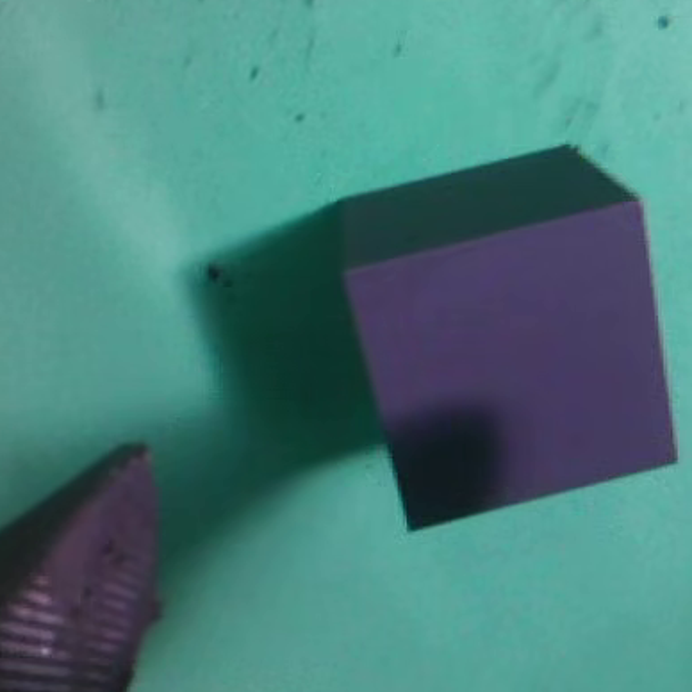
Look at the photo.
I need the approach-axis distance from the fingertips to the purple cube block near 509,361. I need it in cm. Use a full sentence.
Along the gripper's pointing direction, the purple cube block near 509,361 lies ahead of the fingertips by 4.7 centimetres.
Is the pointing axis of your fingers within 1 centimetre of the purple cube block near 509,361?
no
